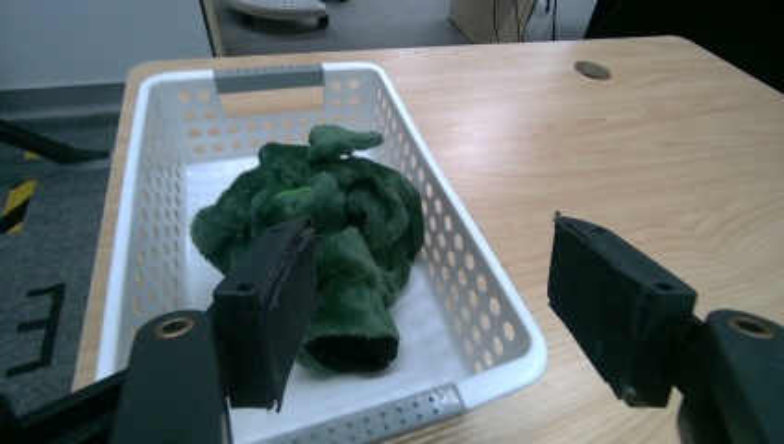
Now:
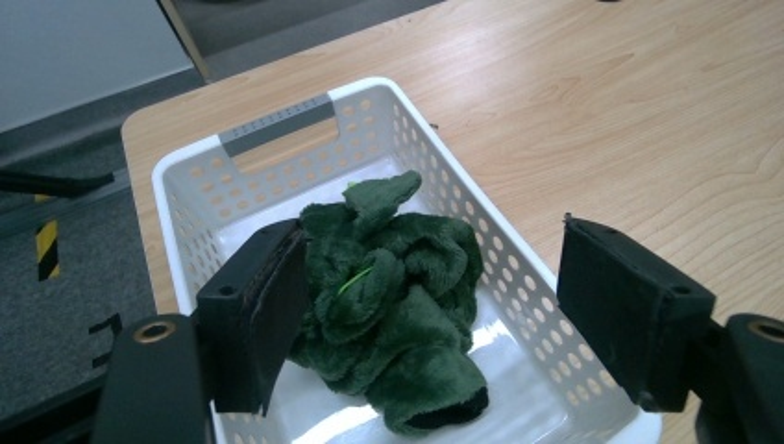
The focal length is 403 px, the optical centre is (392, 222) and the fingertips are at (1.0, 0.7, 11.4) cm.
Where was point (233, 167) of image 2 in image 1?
[219, 105]
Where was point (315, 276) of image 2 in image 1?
[259, 180]
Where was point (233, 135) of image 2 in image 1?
[227, 74]
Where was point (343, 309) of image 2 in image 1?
[275, 207]
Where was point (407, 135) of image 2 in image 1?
[384, 119]
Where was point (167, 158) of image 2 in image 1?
[159, 76]
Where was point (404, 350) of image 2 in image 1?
[325, 277]
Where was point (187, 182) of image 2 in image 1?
[171, 103]
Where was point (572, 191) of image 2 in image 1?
[526, 208]
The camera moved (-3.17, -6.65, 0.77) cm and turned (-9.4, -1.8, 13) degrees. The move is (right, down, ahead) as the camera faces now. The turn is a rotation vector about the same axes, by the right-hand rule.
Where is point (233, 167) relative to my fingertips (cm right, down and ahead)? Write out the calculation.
Same point in image 1: (219, 105)
Lens distortion: small
Corrected for the turn = (219, 105) rotated by (9.4, 1.8, -13) degrees = (194, 76)
Parallax in y = 76 − 167 = -91 px
Pixels from centre = 76 − 222 = -146 px
Depth = (focal length × move down − pixels from centre × move ahead) ÷ parallax = (403 × (-6.65) − (-146) × 0.77) ÷ (-91) = (-2679.95 − (-112.42)) ÷ (-91) = -2567.53 ÷ (-91) = 28.2 cm
Right of the camera = (x − centre x) × depth ÷ focal length = (233 − 392) × 28.2 ÷ 403 = -11.1 cm
Down from the camera = (y − centre y) × depth ÷ focal length = (167 − 222) × 28.2 ÷ 403 = -3.8 cm
Offset = (right, down, depth) − fingertips = (-11.1, -3.8, 28.2) − (1.0, 0.7, 11.4) = (-12.1, -4.5, 16.8) cm
Is that point where the fingertips would close? no
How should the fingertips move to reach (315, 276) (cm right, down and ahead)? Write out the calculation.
Same point in image 1: (259, 180)
Lens distortion: small
Corrected for the turn = (259, 180) rotated by (9.4, 1.8, -13) degrees = (256, 143)
Parallax in y = 143 − 276 = -133 px
Pixels from centre = 143 − 222 = -79 px
Depth = (focal length × move down − pixels from centre × move ahead) ÷ parallax = (403 × (-6.65) − (-79) × 0.77) ÷ (-133) = (-2679.95 − (-60.83)) ÷ (-133) = -2619.12 ÷ (-133) = 19.7 cm
Right of the camera = (x − centre x) × depth ÷ focal length = (315 − 392) × 19.7 ÷ 403 = -3.8 cm
Down from the camera = (y − centre y) × depth ÷ focal length = (276 − 222) × 19.7 ÷ 403 = 2.6 cm
Offset = (right, down, depth) − fingertips = (-3.8, 2.6, 19.7) − (1.0, 0.7, 11.4) = (-4.8, 1.9, 8.3) cm
Is that point where the fingertips would close? no
